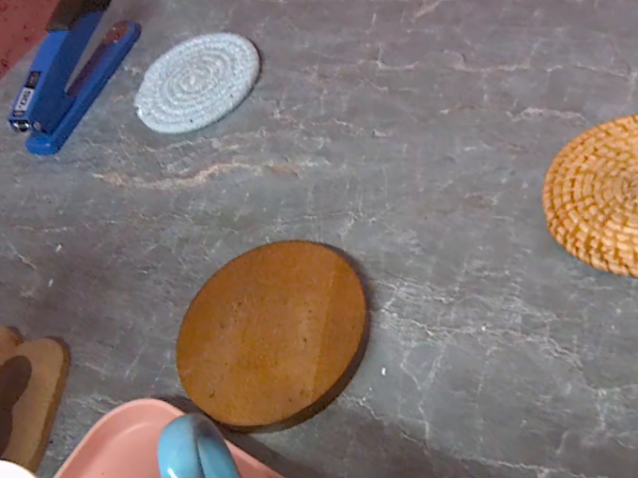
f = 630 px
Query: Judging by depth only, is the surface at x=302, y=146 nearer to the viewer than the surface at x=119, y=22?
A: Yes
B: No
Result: A
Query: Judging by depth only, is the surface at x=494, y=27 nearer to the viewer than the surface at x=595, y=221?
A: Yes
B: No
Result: B
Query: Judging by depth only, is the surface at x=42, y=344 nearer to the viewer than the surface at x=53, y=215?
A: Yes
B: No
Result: A
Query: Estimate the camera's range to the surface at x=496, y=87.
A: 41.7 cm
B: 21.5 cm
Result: A
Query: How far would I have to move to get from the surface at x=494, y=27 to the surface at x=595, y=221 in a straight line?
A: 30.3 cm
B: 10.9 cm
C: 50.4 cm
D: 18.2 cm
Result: D
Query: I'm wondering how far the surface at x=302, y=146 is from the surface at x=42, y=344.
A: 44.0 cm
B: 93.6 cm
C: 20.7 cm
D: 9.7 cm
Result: C
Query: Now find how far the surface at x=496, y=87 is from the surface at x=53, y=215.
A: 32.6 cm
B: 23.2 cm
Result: A
